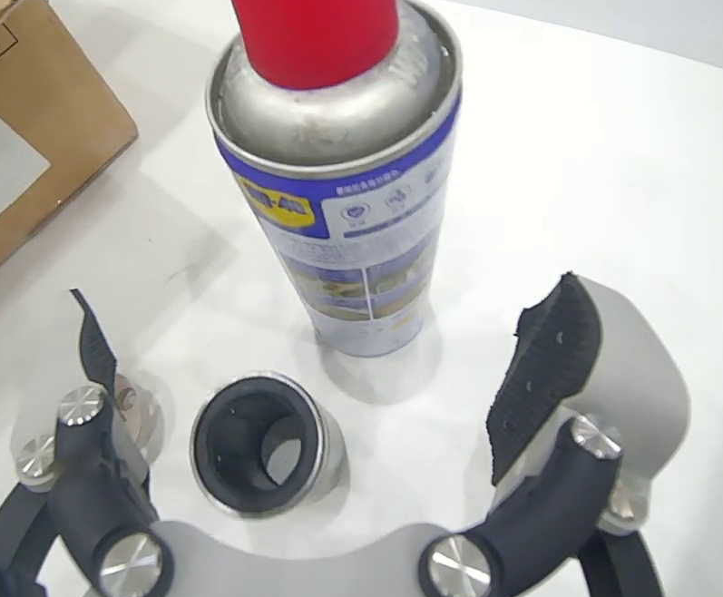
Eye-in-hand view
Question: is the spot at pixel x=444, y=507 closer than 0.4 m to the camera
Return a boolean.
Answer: True

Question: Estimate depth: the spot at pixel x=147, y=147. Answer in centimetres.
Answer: 30.8 cm.

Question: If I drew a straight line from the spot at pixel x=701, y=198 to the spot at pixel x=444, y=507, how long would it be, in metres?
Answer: 0.223 m.

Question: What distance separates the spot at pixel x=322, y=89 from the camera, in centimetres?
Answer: 9.3 cm.

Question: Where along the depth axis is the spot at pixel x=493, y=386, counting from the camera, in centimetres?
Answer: 22.6 cm.

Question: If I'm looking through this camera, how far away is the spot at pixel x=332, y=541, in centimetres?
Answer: 20.7 cm.

